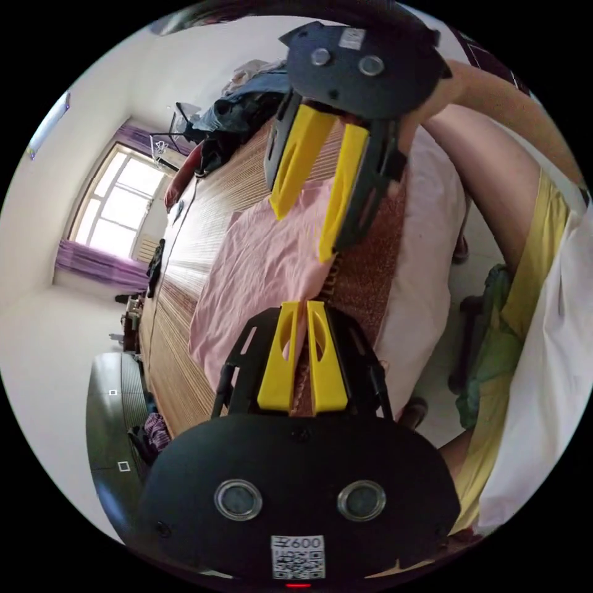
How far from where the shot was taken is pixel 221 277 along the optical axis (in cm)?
43.0

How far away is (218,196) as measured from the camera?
0.69 metres

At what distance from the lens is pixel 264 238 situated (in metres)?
0.36

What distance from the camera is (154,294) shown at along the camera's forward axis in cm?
122.7

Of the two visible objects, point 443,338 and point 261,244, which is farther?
point 443,338

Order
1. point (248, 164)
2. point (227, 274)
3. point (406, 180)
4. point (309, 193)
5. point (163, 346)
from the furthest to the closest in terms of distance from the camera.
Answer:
point (163, 346) → point (248, 164) → point (227, 274) → point (309, 193) → point (406, 180)

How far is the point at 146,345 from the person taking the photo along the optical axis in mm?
1195

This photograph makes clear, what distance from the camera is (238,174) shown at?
2.010 ft

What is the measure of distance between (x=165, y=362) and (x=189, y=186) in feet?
4.81

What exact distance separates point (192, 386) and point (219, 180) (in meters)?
0.99

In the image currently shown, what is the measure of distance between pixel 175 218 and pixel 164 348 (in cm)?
119.7

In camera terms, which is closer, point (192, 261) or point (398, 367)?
point (398, 367)

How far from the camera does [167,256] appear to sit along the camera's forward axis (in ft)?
3.63

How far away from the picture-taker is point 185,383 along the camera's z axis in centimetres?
56.1

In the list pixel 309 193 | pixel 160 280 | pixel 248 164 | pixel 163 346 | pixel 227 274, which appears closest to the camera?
pixel 309 193

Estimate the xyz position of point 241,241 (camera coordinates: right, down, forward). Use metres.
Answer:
(-0.152, -0.159, 0.419)

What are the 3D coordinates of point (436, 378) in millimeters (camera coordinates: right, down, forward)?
(729, 402, 713)

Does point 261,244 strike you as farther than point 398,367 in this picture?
Yes

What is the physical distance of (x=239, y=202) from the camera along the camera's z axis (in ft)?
1.74

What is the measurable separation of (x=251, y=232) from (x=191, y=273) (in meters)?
0.46

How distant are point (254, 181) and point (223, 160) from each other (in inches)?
18.20

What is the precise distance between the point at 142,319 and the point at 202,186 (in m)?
1.71

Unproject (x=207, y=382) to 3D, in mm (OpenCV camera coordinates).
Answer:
(-283, 240, 457)
